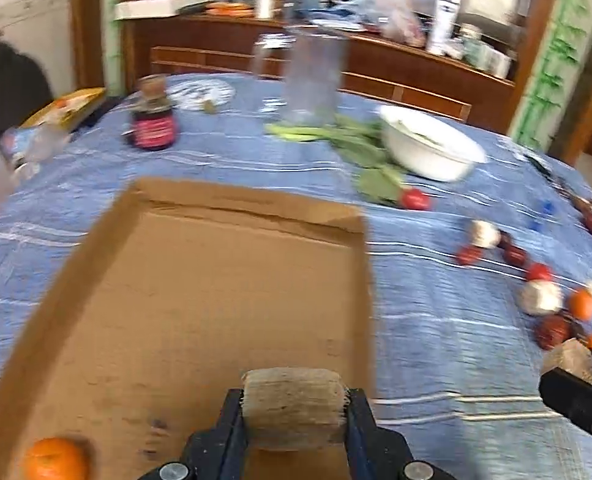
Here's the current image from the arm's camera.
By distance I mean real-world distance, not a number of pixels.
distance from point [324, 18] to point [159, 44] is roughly fifty-two centimetres
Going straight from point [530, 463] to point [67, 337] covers thirty-four centimetres.
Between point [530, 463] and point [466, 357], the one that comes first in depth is point [530, 463].
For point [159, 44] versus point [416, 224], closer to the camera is point [416, 224].
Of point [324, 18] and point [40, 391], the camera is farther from point [324, 18].
